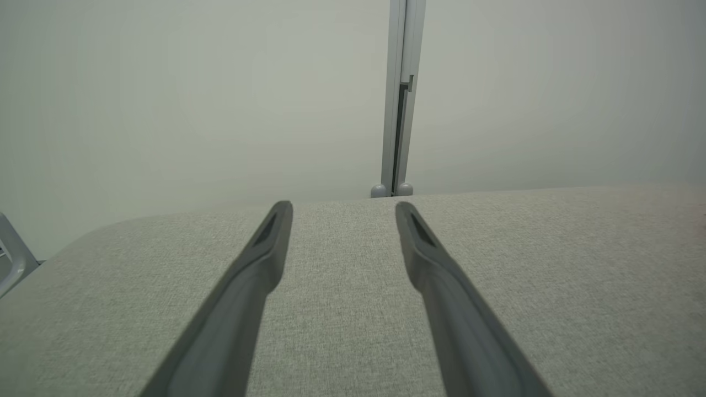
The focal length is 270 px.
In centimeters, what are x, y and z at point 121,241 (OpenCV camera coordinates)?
(-29.8, 7.0, 33.8)

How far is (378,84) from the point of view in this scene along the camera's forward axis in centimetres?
58.3

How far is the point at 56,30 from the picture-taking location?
0.478m

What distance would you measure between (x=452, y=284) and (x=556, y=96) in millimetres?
756

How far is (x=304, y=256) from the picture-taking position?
0.290 m

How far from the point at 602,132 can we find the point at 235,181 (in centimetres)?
94.4

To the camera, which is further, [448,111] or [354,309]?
[448,111]

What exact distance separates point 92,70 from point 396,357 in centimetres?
73.9

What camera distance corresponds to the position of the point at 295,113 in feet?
1.963

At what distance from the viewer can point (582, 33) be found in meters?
0.557

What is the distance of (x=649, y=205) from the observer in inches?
14.45

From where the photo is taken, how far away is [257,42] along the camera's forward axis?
525 mm

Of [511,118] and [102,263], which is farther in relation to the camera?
[511,118]

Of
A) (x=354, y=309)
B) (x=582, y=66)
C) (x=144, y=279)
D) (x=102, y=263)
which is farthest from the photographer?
(x=582, y=66)

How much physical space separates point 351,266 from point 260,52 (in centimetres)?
47.3

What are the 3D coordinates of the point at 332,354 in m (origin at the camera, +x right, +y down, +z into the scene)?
(-0.014, 0.121, 0.193)

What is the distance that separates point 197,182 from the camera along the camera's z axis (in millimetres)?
655

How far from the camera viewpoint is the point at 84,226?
0.688 m

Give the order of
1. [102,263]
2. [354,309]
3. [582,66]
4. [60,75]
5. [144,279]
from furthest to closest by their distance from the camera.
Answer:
[582,66] → [60,75] → [102,263] → [144,279] → [354,309]

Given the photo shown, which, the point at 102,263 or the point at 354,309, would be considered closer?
the point at 354,309

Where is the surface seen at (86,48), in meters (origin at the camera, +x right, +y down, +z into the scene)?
(-0.520, -0.272, 0.500)

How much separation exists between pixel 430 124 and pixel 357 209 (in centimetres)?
36.1

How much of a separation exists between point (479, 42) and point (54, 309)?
29.87 inches
